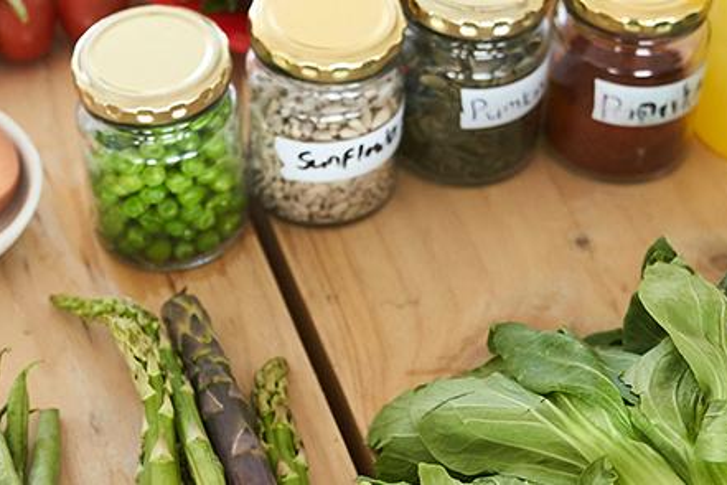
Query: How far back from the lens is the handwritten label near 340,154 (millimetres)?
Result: About 1023 mm.
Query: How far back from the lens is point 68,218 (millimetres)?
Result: About 1093 mm.
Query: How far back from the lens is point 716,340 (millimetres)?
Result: About 907 mm.
